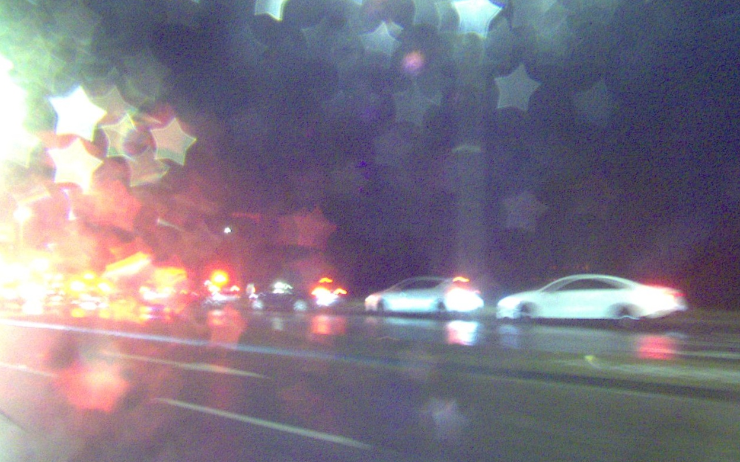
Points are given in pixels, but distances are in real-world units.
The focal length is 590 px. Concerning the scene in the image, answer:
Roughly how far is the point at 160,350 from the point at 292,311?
41.3 ft

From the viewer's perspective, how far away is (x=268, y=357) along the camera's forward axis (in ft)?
34.3

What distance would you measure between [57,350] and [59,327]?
571cm

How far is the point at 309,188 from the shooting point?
44433mm

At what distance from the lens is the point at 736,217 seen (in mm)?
55085

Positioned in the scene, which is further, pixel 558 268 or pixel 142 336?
pixel 558 268

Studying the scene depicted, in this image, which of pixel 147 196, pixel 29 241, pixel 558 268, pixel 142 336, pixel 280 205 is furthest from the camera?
pixel 29 241

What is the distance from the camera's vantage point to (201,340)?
12433 millimetres

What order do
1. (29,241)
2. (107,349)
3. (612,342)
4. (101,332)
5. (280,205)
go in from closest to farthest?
(107,349) < (101,332) < (612,342) < (280,205) < (29,241)

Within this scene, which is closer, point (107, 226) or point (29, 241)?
point (107, 226)

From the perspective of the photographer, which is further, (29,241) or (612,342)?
(29,241)

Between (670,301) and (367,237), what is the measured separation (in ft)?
102

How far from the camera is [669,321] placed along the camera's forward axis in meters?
15.3

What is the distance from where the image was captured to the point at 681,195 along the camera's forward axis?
32405mm

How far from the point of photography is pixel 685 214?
3163 centimetres

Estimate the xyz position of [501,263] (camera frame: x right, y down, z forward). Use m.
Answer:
(7.47, 1.85, 33.99)

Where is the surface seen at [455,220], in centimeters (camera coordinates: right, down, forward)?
(554, -65, 3908)

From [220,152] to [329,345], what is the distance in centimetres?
2966

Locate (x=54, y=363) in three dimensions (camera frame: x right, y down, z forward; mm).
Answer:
(-5752, 2335, 10433)

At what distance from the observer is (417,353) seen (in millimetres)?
9534

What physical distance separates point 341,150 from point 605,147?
20473mm

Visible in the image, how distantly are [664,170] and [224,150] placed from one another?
25604 millimetres

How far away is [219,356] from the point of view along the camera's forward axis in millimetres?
10654
